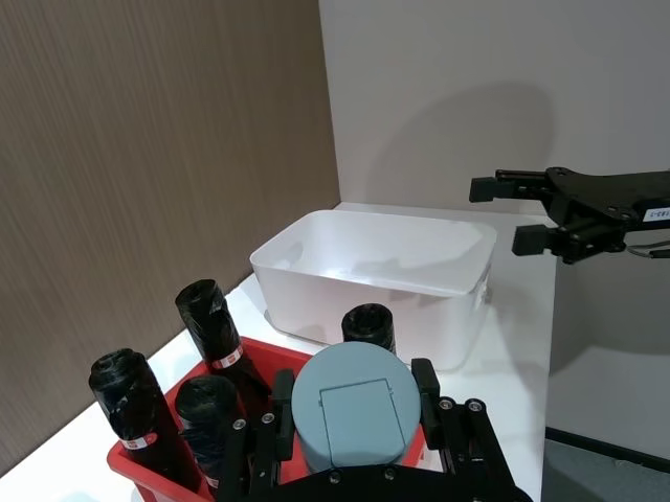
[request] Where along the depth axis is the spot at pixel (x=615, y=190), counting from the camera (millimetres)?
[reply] 283 mm
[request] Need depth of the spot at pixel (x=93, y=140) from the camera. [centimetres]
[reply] 47.7 cm
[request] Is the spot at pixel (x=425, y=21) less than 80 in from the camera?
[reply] yes
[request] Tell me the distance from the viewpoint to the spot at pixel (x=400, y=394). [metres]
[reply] 0.162 m
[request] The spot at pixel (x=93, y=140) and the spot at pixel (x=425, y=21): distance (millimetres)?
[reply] 633 mm
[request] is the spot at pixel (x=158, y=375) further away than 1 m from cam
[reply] no
